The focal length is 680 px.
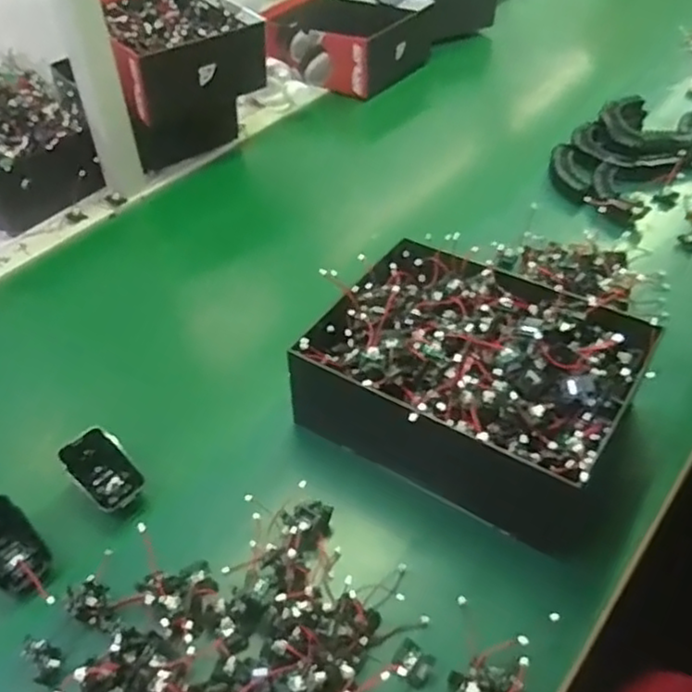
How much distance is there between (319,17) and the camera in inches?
48.17

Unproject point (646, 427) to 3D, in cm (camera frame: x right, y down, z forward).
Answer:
(24.5, 6.8, 58.0)

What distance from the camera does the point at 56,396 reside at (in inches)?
28.74

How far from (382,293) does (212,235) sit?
331 mm

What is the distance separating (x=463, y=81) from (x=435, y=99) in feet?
0.35

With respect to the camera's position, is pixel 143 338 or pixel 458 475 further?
pixel 143 338

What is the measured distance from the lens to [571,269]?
0.69m

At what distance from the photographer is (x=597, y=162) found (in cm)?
85.1

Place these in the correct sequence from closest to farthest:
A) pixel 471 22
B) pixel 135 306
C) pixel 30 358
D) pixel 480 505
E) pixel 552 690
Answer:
1. pixel 552 690
2. pixel 480 505
3. pixel 30 358
4. pixel 135 306
5. pixel 471 22

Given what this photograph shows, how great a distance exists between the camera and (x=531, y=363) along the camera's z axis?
1.675ft

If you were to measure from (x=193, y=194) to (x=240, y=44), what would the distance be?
7.75 inches

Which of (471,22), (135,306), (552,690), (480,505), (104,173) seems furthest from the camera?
(471,22)

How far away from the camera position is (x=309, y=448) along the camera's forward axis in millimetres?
586

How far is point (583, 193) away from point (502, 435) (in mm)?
439

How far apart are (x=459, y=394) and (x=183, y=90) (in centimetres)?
58.6

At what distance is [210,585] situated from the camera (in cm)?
47.3

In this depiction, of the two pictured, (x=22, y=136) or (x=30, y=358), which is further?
(x=22, y=136)

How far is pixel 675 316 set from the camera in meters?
0.68

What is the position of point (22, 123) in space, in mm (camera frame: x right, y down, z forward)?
(-402, -276, 815)

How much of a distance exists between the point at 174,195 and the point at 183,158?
83mm

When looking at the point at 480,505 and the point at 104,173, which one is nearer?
the point at 480,505

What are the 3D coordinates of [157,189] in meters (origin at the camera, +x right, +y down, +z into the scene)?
(-0.248, -0.205, 0.873)

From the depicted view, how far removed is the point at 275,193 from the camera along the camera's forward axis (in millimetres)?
885
